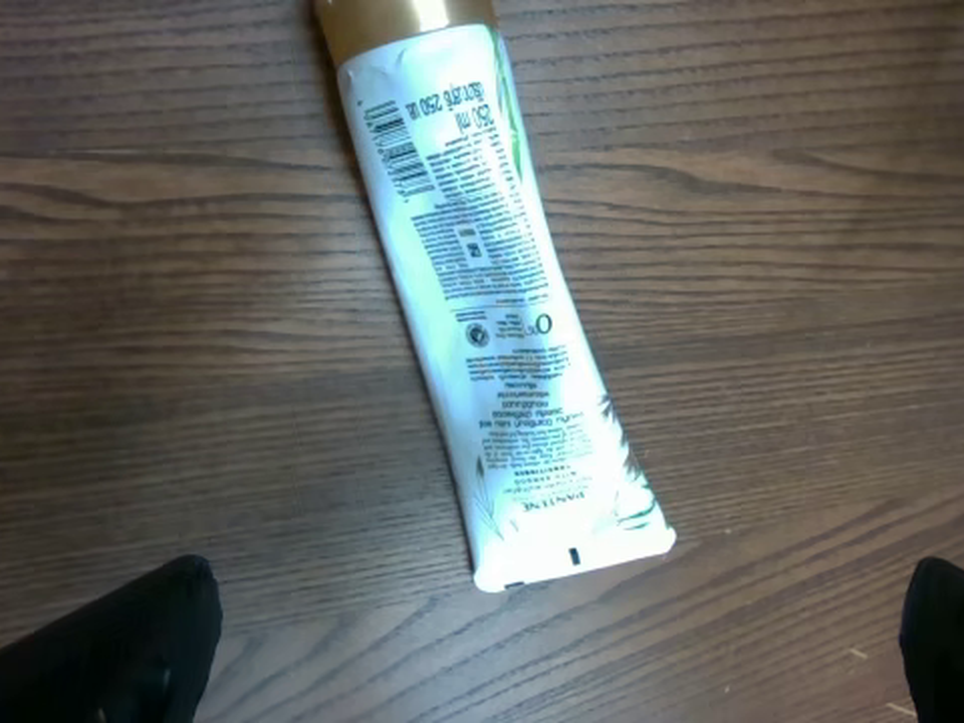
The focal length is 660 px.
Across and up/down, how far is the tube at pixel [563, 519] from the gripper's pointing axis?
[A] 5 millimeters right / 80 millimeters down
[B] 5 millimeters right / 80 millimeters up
A
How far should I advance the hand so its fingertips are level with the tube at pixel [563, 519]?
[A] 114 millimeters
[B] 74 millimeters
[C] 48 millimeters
A
